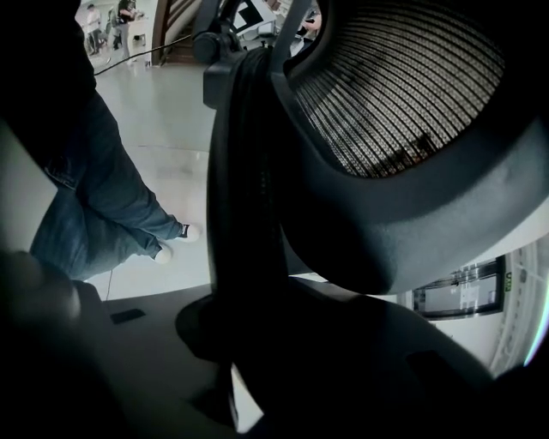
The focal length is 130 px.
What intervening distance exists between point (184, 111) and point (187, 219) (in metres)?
0.766

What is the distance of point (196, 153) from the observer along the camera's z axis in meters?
0.943

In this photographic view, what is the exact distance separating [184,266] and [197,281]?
0.494ft

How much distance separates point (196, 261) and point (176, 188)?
63.4 centimetres

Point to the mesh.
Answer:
(403, 93)

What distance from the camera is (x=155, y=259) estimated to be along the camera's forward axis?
2.314 ft

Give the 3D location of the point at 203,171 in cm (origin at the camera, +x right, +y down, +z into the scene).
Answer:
(-64.2, -40.9, 109.8)

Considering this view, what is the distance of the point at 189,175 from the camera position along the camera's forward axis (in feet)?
3.372

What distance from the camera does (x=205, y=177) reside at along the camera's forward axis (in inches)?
42.83

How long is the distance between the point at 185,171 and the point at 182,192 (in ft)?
0.724

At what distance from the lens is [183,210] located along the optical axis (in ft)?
3.037

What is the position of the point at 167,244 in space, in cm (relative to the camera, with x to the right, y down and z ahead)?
(-78.1, 22.4, 80.2)

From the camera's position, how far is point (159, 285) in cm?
68.2

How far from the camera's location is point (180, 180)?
38.70 inches

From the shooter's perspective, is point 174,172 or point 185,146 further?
point 174,172

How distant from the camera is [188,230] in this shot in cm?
89.6
